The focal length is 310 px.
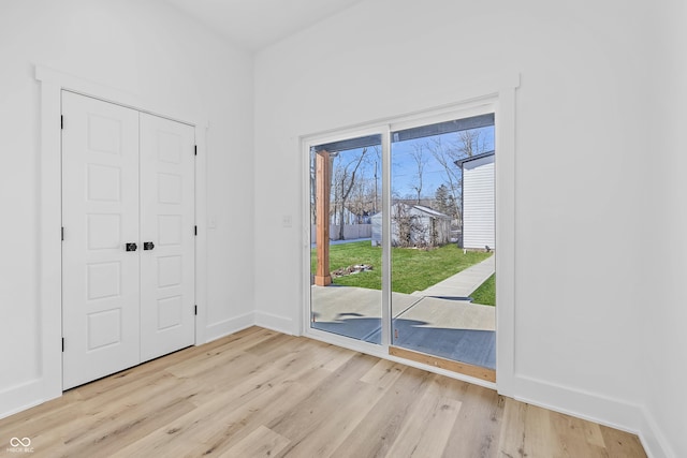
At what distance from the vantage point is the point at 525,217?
2.07 m

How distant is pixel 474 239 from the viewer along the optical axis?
7.81 ft

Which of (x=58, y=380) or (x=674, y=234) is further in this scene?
(x=58, y=380)

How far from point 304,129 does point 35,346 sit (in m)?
2.69

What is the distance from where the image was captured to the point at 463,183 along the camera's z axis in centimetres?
241

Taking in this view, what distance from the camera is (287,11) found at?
2881 mm

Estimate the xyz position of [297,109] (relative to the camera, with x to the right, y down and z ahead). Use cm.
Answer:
(-47, -124, 321)

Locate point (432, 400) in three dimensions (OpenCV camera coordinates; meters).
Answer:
(0.59, 1.15, 2.07)

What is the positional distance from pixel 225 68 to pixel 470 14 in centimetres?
241

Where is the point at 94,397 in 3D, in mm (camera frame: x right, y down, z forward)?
(-1710, 1160, 2123)

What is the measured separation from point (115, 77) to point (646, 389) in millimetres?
4145

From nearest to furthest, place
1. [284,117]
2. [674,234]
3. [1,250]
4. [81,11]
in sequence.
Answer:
[674,234] < [1,250] < [81,11] < [284,117]

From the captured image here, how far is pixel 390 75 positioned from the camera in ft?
8.60

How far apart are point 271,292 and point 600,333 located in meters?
2.87

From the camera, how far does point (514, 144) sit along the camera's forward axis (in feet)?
6.83

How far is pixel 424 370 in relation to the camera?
97.7 inches

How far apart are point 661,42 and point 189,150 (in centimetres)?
342

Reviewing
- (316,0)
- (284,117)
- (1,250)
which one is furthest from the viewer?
(284,117)

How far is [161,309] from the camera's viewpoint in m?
2.78

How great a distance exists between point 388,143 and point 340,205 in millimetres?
756

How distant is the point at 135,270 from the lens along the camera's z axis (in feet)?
8.48

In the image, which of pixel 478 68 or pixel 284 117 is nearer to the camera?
pixel 478 68

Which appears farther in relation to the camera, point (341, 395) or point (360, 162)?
point (360, 162)
